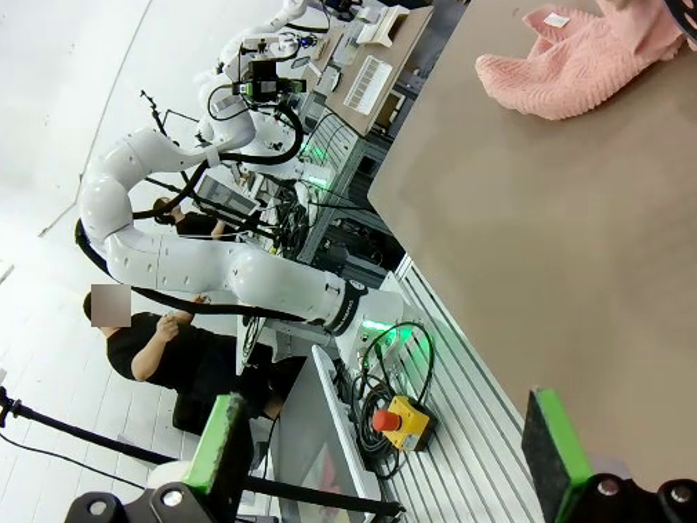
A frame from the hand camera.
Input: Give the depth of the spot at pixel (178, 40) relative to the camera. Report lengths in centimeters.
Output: 358.3 centimeters or so.
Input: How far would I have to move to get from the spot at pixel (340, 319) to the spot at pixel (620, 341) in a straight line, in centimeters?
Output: ~70.5 centimeters
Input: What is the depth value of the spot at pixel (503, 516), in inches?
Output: It's about 24.7 inches away.
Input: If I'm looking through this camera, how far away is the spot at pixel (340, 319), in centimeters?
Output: Close to 106.6 centimeters.
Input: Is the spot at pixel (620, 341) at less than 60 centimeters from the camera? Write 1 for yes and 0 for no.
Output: 1
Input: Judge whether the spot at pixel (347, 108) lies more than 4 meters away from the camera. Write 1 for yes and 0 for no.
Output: 0
